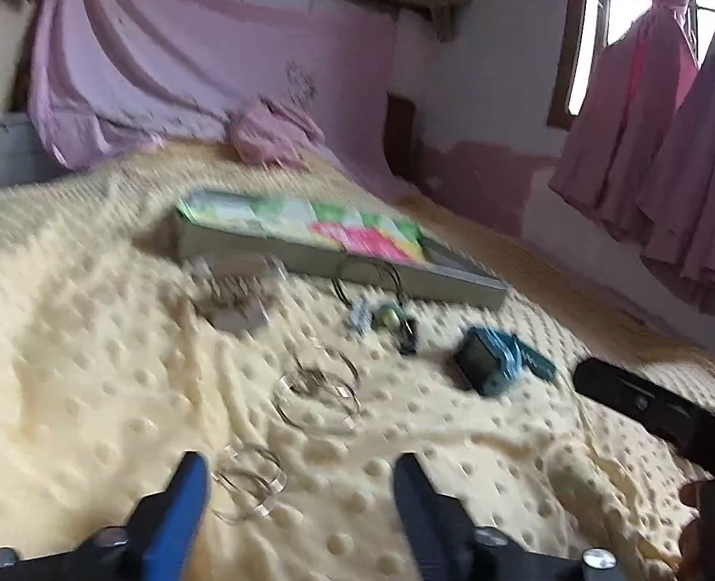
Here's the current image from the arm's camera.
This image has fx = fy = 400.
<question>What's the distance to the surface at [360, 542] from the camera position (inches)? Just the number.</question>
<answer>5.2</answer>
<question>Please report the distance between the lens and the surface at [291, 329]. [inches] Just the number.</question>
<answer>10.2</answer>
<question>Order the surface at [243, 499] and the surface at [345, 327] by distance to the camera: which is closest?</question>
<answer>surface at [243, 499]</answer>
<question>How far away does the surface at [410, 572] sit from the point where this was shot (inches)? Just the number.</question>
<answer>4.8</answer>
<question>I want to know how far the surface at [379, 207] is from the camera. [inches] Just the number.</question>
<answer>39.3</answer>
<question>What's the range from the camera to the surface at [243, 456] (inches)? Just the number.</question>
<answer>6.2</answer>
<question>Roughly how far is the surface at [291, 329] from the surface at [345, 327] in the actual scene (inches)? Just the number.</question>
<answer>1.7</answer>
